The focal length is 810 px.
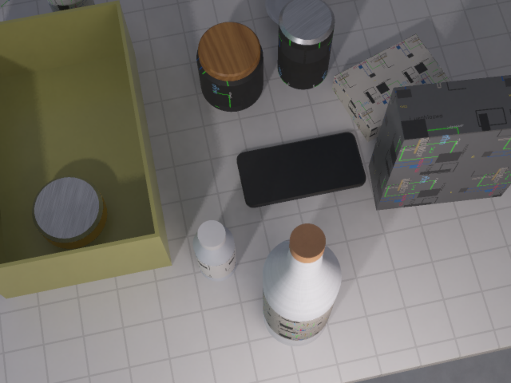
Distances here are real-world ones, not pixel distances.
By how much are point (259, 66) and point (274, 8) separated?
148 millimetres

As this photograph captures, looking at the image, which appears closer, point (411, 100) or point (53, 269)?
point (411, 100)

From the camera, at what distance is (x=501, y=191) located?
979mm

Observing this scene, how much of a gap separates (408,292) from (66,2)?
535 mm

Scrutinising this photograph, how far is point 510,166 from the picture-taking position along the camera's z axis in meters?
0.899

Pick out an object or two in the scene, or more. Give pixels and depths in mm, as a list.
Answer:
- box (443, 144): 814 mm
- bottle (299, 286): 734 mm

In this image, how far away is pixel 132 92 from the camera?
3.021 feet

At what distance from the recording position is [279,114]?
1.041 m

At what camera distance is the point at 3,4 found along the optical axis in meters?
1.099

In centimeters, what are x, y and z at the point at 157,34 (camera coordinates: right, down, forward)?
(-13.1, -21.0, 108.4)

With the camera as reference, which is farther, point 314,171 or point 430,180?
point 314,171

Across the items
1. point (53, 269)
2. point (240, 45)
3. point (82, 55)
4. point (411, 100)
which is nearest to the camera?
point (411, 100)

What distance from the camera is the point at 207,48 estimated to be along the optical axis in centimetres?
96.6

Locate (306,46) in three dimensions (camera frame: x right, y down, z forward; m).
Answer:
(0.060, -0.169, 0.945)

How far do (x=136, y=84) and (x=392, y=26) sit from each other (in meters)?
0.354

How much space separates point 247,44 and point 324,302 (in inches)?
14.02

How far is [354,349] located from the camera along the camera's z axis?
3.073 feet

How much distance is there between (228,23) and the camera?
0.977 m
